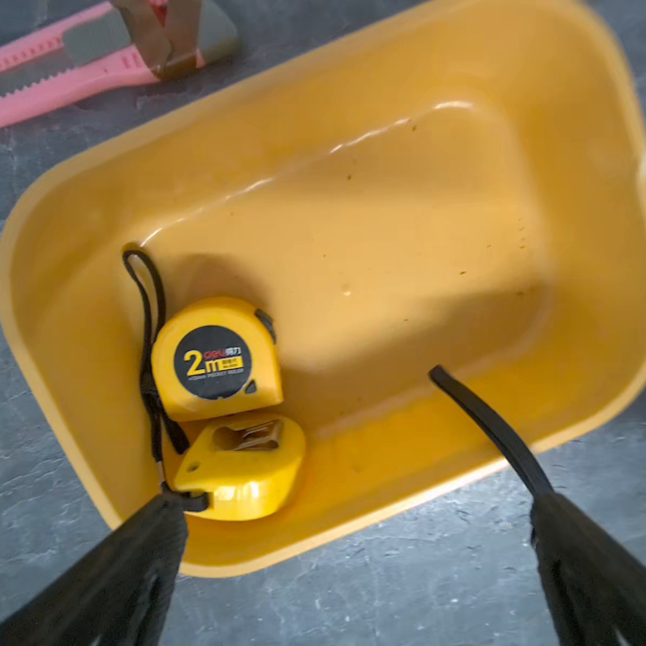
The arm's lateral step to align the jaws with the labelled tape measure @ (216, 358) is 2.5 in to the left.
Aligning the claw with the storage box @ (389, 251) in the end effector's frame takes 0.9 in to the right and 1.1 in up.
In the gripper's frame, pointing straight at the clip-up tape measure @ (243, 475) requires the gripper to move down.
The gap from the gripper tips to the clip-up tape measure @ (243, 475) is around 3.1 in.
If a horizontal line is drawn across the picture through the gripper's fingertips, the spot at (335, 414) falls above it.
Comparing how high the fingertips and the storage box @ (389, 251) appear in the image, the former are lower.
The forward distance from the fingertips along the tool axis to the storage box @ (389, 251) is 5.2 in.
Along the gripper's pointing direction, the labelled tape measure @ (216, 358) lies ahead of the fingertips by 3.4 in.
